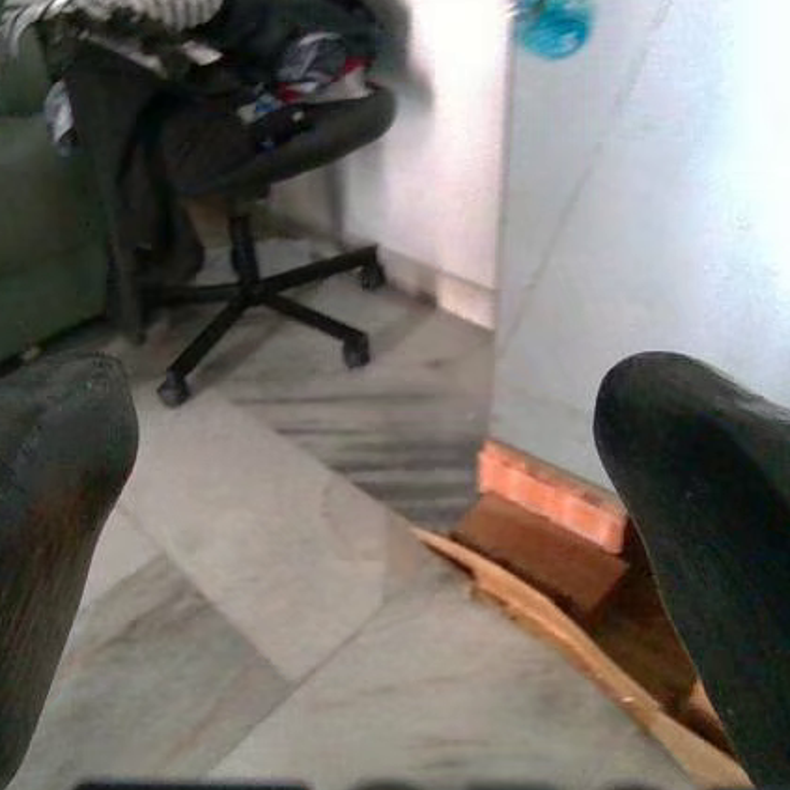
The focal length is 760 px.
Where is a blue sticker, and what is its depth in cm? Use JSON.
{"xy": [553, 28], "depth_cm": 62.6}
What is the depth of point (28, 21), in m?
1.099
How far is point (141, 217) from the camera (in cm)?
107.7
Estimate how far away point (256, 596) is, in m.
1.004
